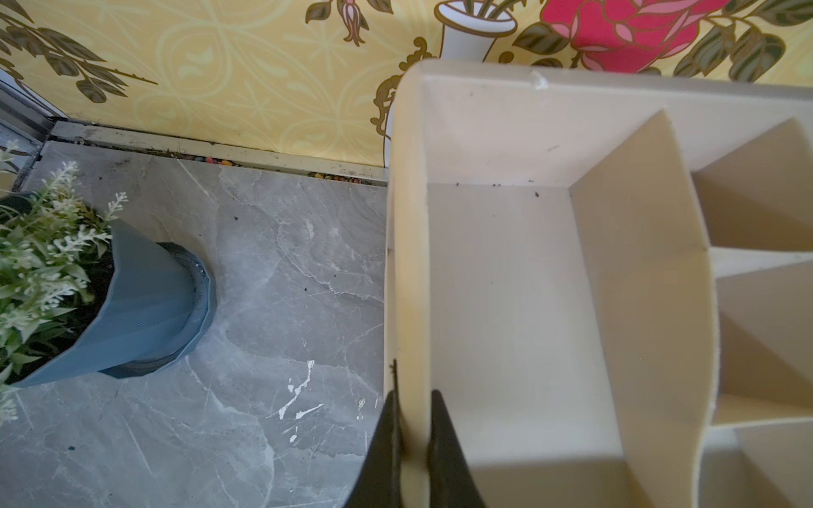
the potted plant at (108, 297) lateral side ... left
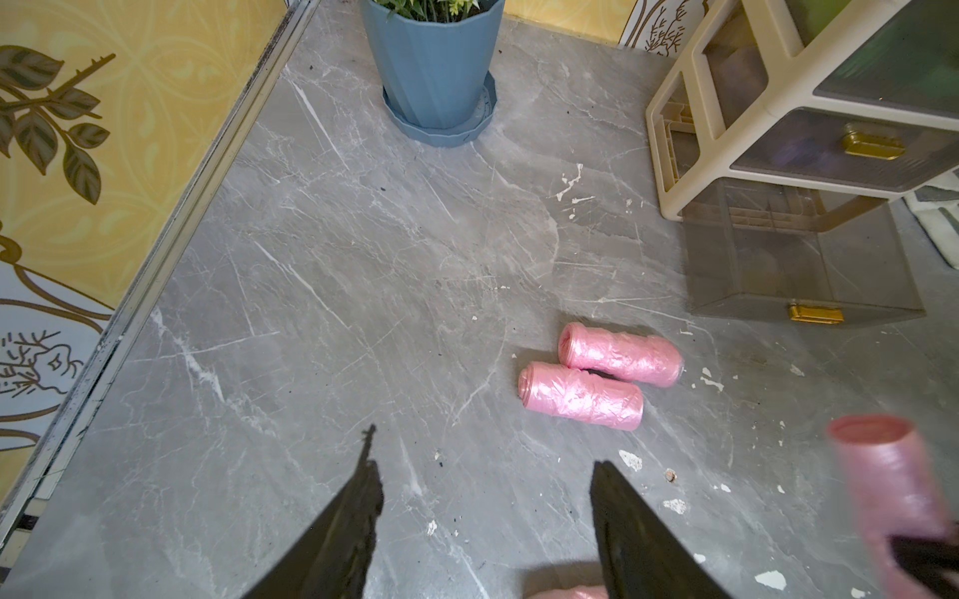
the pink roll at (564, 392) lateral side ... right
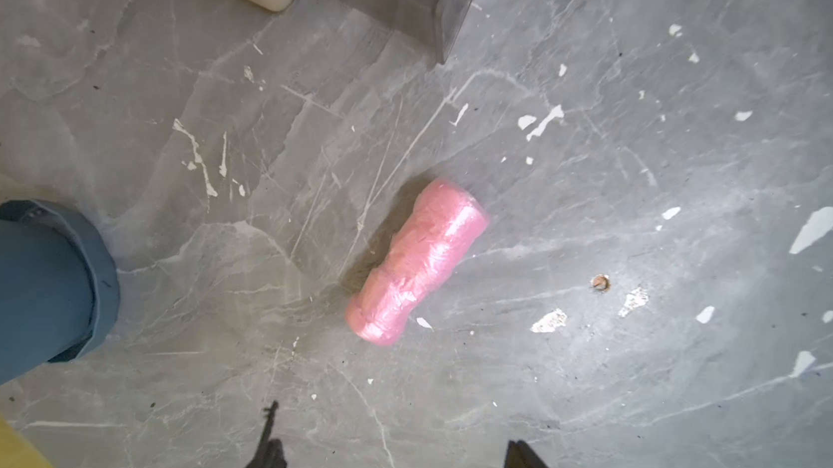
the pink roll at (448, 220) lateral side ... right
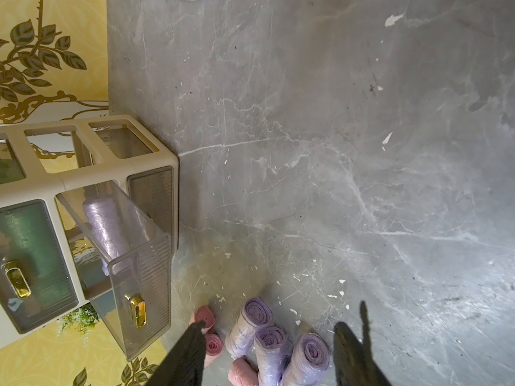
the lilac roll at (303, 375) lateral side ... right
